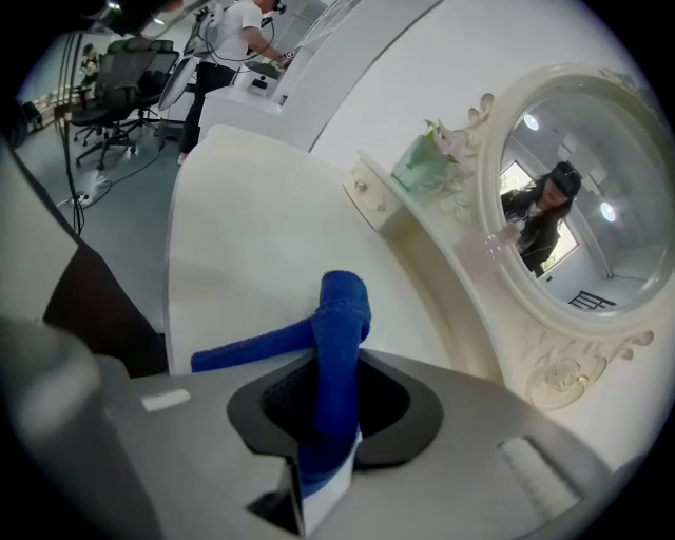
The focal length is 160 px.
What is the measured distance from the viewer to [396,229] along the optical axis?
31.7 centimetres

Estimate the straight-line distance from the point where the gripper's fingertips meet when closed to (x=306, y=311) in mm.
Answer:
38

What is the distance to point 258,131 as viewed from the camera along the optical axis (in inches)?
23.58

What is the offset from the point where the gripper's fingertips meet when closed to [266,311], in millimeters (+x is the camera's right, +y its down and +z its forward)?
(-48, -20, 8)

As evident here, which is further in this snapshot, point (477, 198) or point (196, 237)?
point (477, 198)

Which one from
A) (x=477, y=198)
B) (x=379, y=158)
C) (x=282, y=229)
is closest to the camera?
(x=282, y=229)

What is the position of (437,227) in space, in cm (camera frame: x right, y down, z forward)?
(21.3, -8.9, 30.5)

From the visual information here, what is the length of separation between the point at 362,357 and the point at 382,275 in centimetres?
16.7

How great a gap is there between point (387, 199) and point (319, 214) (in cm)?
13.4

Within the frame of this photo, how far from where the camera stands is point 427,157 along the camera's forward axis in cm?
23.1

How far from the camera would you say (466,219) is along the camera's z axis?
261mm

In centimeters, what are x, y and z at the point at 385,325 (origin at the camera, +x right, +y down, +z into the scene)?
(5.8, 6.8, 18.2)

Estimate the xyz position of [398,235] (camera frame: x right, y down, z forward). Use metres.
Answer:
(0.135, -0.074, 0.340)

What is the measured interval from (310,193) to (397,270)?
20.2cm

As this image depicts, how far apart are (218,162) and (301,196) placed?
0.434ft

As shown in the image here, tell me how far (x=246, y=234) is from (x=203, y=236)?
0.040 meters

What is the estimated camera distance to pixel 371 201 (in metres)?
0.294

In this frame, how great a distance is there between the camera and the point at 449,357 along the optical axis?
22.5 cm

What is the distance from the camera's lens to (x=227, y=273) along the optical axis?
11.1 centimetres

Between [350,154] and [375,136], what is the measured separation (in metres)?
0.129

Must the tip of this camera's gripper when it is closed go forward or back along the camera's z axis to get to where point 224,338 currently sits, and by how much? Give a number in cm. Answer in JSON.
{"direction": "back", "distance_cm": 2.0}

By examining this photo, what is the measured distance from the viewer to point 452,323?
0.898 ft

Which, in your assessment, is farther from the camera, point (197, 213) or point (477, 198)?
point (477, 198)

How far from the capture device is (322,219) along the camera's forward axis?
0.229m

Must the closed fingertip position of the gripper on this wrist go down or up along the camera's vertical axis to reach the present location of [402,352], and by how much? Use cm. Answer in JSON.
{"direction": "down", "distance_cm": 4.8}

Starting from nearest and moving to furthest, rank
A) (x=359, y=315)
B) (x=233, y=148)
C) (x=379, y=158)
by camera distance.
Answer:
(x=359, y=315), (x=233, y=148), (x=379, y=158)

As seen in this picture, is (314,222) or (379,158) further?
(379,158)
